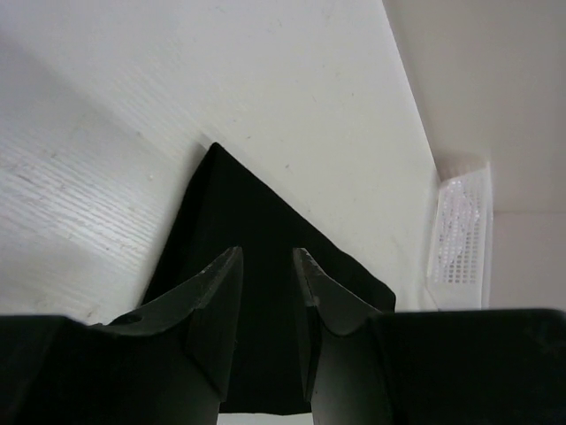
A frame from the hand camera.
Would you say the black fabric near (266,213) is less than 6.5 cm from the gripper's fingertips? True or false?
false
